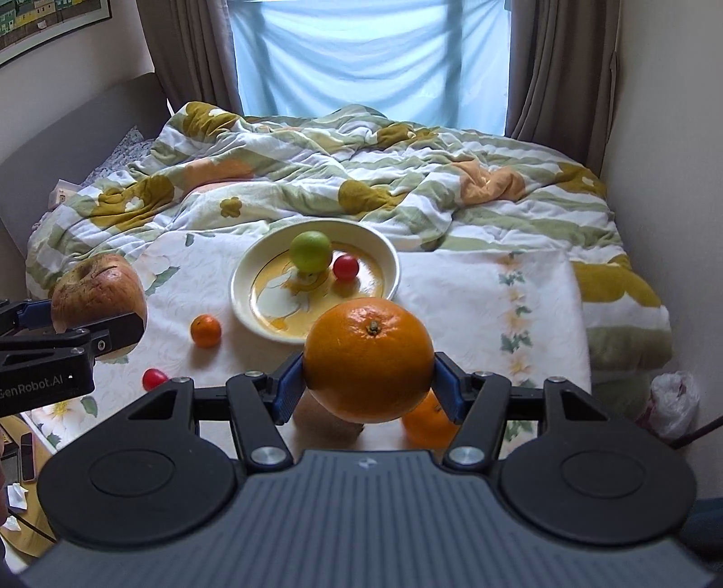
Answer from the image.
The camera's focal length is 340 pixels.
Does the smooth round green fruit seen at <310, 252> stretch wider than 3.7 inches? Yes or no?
No.
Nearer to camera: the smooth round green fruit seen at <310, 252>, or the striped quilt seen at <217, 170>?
The smooth round green fruit.
